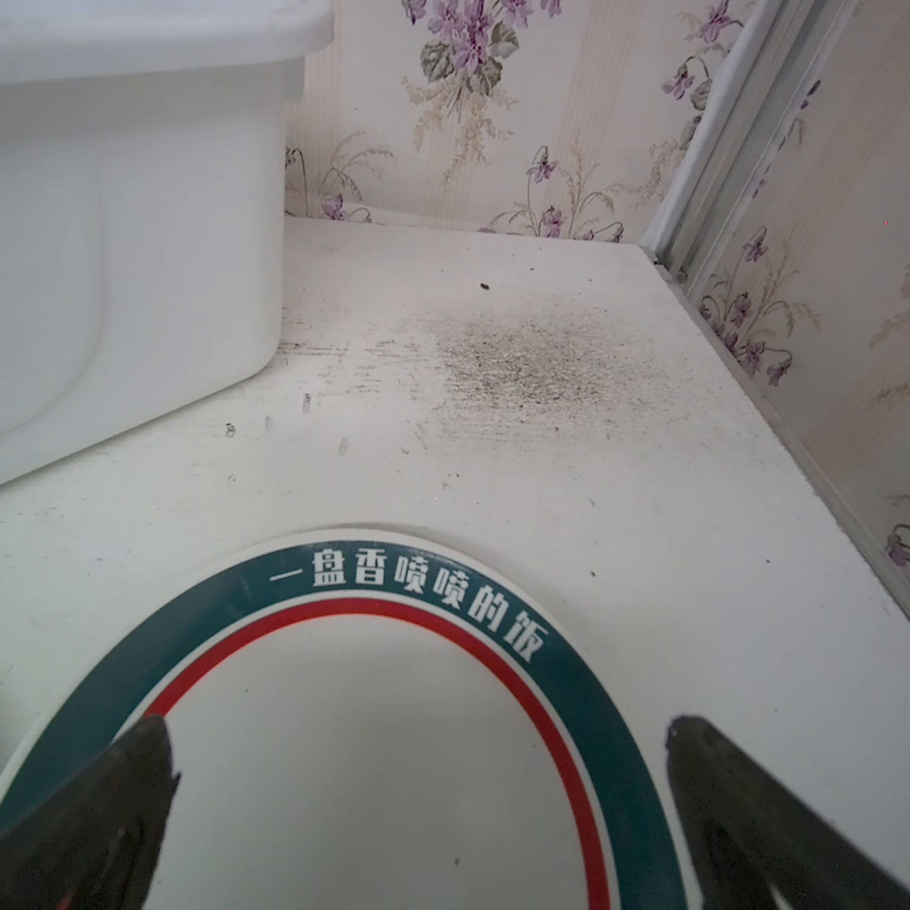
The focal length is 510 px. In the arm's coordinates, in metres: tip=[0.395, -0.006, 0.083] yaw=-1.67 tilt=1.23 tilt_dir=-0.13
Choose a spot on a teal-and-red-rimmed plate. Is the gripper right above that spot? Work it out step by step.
Teal-and-red-rimmed plate: at (370, 786)
Going straight down, the gripper lands at: (382, 827)
Error right in the picture ≈ -0.004 m
Error up in the picture ≈ 0.010 m
Picture right, in the arm's axes = (cos(yaw), sin(yaw)) = (cos(-1.67), sin(-1.67)) = (-0.099, -0.995)
Picture up, in the arm's axes = (-sin(yaw), cos(yaw)) = (0.995, -0.099)
Move = error right × picture right + error up × picture up = -0.004 × (-0.099, -0.995) + 0.010 × (0.995, -0.099) = (0.010, 0.003) m
New position = tip + move = (0.395, -0.006) + (0.010, 0.003) = (0.405, -0.003) m
Distance to move = √(0.010² + 0.003²) = 0.010 m
Lined up (within 0.02 m)? 0.010 < 0.02, so yes
